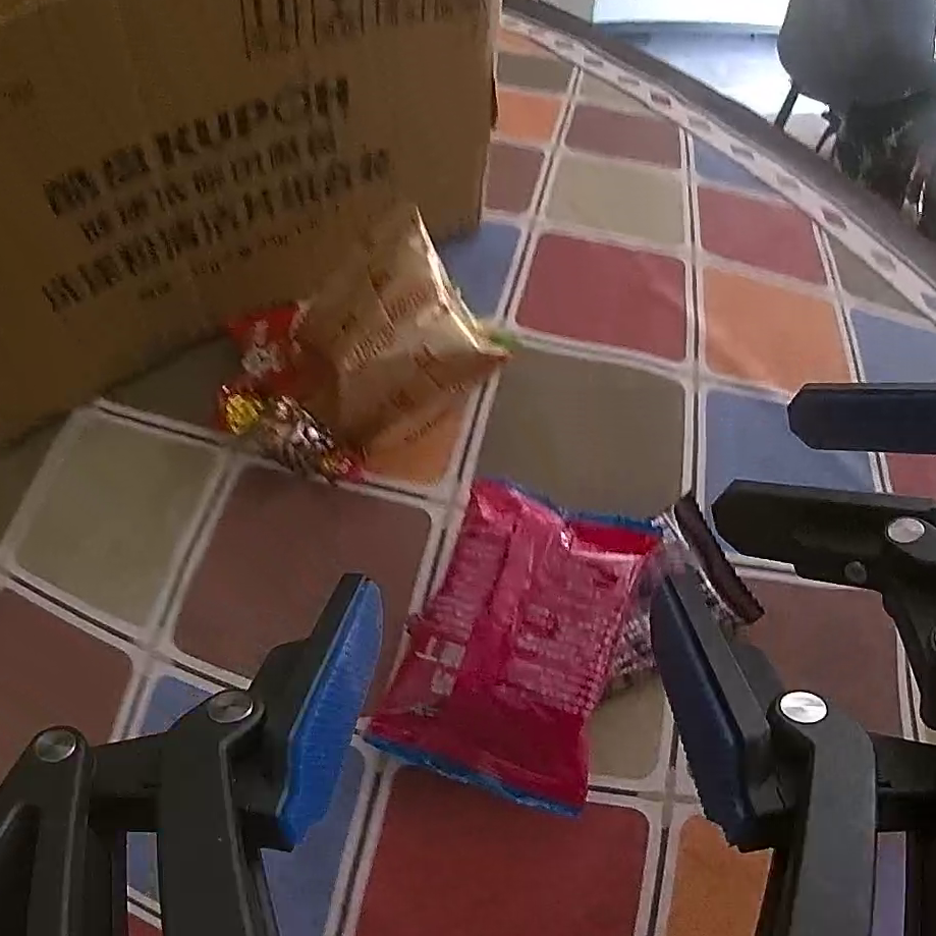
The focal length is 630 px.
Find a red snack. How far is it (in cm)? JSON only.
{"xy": [491, 699], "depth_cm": 13.7}
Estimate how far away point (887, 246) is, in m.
0.30
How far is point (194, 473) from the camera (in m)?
0.19
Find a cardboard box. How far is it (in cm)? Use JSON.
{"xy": [128, 143], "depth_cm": 14.4}
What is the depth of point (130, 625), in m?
0.16
